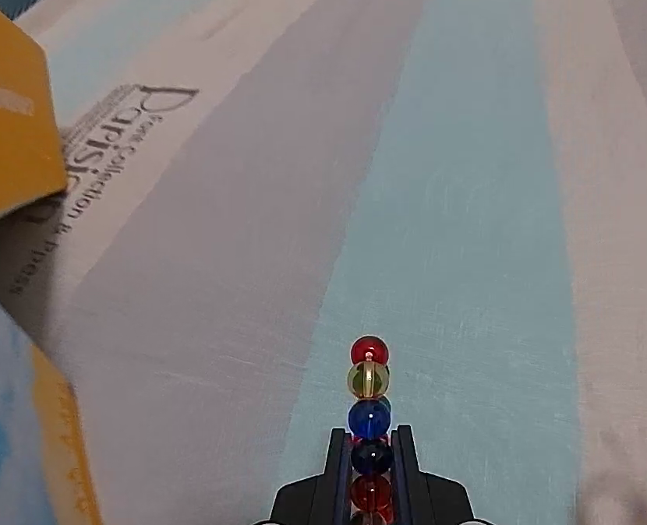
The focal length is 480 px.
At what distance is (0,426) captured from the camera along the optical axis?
13.5 cm

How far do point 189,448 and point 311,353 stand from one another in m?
0.080

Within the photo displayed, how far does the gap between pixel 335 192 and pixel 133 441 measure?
0.676ft

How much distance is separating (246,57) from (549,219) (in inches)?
13.65

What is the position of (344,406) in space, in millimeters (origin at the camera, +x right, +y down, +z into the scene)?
(10, 70, 228)

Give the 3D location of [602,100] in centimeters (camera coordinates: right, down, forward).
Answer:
(30.1, -19.3, 45.0)

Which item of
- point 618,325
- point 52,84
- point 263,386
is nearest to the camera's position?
point 263,386

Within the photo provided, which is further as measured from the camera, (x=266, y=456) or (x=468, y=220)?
(x=468, y=220)

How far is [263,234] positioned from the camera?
0.304 metres

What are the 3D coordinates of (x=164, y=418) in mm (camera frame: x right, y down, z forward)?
(-81, 76, 222)

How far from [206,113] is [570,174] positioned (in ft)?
1.031

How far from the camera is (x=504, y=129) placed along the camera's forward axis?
0.392m

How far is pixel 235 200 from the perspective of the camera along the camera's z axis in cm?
32.5

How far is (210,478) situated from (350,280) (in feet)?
0.446

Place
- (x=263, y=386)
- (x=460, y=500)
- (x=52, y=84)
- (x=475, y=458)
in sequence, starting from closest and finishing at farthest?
(x=460, y=500) < (x=475, y=458) < (x=263, y=386) < (x=52, y=84)

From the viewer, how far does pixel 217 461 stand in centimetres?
20.8

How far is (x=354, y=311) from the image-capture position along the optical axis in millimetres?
265

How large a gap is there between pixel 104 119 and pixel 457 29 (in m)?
0.411

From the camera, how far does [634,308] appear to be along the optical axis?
0.266m

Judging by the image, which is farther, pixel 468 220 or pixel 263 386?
pixel 468 220

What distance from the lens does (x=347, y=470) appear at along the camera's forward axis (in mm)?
96

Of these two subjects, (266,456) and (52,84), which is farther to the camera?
(52,84)

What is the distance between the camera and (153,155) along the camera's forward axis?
1.200ft
